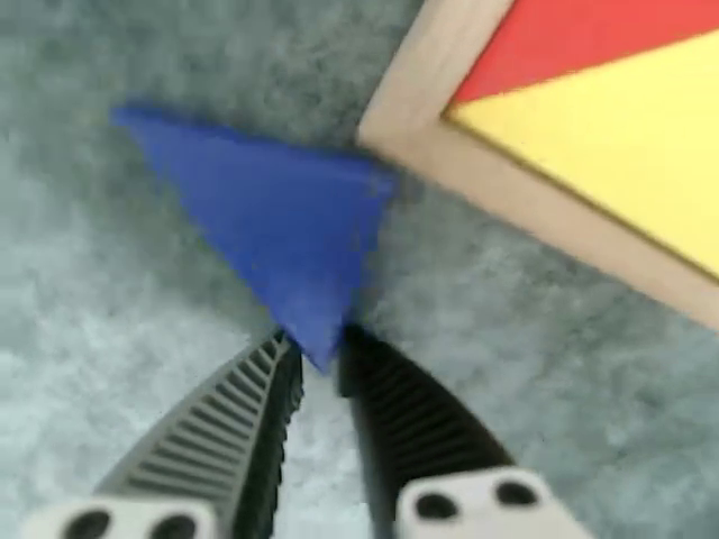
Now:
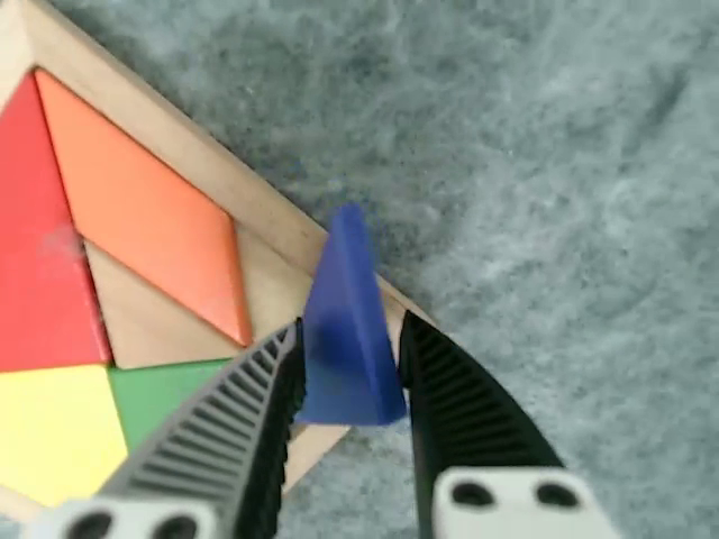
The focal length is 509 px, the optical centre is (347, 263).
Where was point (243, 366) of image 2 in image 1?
on the gripper
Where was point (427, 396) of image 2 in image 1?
on the gripper
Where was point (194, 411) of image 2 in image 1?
on the gripper
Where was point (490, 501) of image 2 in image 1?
on the gripper
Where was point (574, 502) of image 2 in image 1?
on the gripper
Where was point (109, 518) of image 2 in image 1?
on the gripper
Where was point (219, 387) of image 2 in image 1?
on the gripper
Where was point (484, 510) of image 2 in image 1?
on the gripper
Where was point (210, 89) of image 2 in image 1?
out of view
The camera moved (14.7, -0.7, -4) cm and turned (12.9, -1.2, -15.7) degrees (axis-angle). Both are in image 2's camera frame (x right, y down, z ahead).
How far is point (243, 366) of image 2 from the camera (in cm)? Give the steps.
Match in image 1: it moves with the camera, so can't triangulate
Depth by eye ≈ 10.7 cm
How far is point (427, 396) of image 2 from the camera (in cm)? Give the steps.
Match in image 1: it moves with the camera, so can't triangulate
Depth by eye ≈ 9.9 cm
